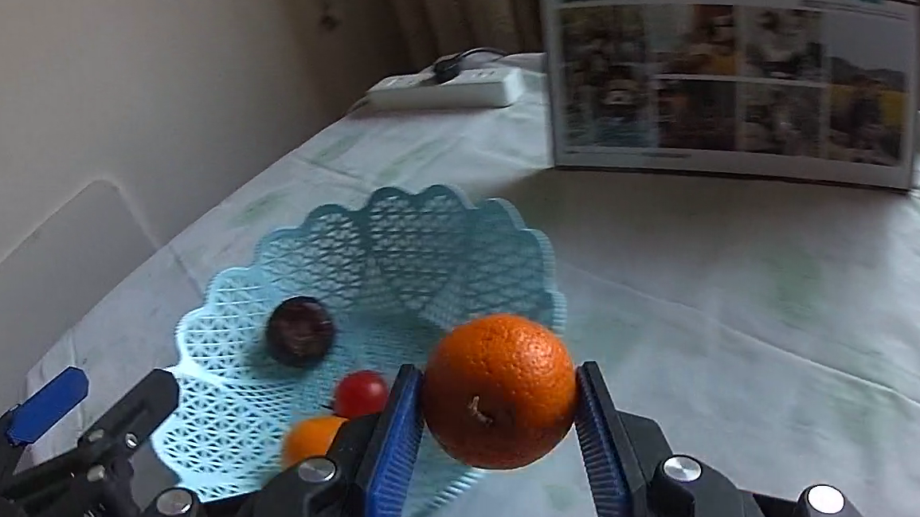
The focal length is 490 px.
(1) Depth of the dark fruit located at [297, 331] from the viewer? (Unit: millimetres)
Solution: Approximately 258 mm.
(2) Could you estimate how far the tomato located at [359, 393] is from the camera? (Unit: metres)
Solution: Approximately 0.216 m.
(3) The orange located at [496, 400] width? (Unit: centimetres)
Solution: Approximately 3.6 cm.
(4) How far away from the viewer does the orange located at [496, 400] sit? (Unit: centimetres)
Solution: Approximately 10.3 cm.
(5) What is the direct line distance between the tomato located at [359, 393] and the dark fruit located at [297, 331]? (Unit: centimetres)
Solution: Approximately 6.7 cm.
